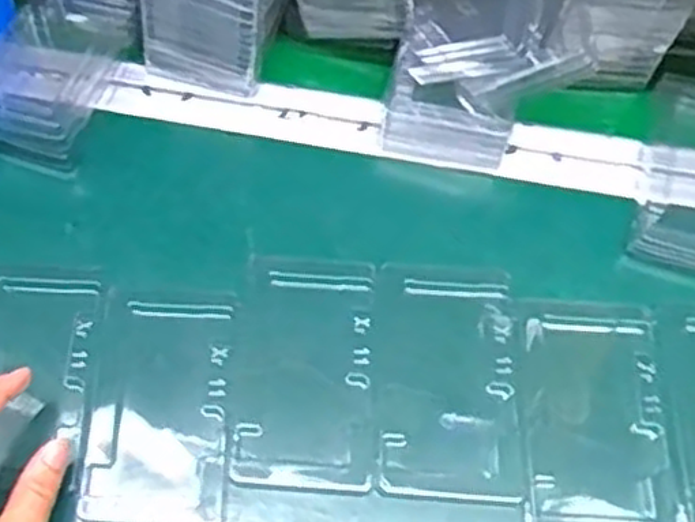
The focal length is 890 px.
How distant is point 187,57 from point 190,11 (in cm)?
3.5

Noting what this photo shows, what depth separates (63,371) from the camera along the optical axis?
469 mm

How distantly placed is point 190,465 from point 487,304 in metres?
0.184

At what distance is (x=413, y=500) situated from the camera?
463mm

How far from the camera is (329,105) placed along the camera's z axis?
574mm

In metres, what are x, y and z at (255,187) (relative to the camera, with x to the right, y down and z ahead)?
(-0.057, -0.045, 0.540)

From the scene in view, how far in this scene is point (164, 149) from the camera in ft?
1.777

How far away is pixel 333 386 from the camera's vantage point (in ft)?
1.574

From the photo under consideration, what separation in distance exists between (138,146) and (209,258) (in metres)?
0.092

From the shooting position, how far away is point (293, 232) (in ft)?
1.714

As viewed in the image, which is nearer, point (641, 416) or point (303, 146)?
point (641, 416)

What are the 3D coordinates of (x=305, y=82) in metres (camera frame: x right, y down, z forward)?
(-0.028, -0.118, 0.586)

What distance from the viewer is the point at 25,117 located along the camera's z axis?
50.4cm

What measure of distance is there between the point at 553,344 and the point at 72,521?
0.884 feet

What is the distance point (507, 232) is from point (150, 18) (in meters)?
0.251

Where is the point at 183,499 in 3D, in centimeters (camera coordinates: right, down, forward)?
(-8.4, 12.2, 44.9)

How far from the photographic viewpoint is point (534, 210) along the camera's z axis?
0.548 metres

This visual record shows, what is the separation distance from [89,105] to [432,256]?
0.226 m

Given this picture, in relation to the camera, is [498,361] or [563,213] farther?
[563,213]

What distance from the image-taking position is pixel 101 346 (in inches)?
18.71
